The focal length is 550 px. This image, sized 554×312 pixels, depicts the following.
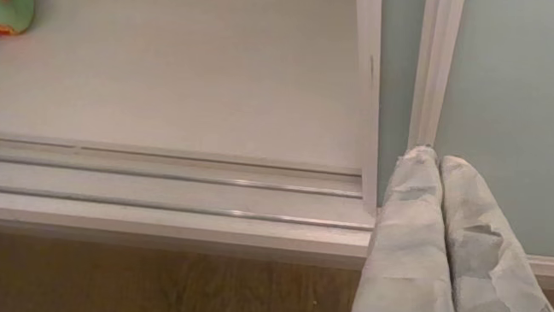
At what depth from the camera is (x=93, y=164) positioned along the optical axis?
75.9 centimetres

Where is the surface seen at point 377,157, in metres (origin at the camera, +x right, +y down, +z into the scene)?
(0.098, 0.001, 0.526)

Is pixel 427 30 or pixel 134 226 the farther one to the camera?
pixel 134 226

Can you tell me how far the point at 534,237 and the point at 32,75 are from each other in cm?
68.3

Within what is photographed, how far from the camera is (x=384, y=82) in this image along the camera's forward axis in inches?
16.34

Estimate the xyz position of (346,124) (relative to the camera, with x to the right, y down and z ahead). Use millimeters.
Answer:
(93, -41, 717)

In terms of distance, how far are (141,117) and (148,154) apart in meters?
0.053

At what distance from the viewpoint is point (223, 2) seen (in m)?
0.839

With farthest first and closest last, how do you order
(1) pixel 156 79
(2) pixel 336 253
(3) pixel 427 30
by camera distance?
(1) pixel 156 79 → (2) pixel 336 253 → (3) pixel 427 30

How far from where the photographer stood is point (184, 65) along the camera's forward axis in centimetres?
79.8

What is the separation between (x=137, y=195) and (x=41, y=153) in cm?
14.5

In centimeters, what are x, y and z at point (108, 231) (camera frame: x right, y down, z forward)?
(-21.5, 10.0, 77.0)

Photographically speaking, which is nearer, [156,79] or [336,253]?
[336,253]

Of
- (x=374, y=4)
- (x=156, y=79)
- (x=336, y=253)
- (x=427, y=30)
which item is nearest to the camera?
(x=427, y=30)

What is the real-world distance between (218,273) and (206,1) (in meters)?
0.389

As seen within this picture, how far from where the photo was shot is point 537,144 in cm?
38.7

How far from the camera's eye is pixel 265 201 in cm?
70.2

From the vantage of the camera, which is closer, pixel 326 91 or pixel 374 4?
pixel 374 4

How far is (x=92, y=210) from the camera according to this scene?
73.1 centimetres

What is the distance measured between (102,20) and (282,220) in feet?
1.310

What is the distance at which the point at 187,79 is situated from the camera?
0.787 m

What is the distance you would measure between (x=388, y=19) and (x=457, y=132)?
0.324 ft

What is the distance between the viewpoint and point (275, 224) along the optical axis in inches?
27.18
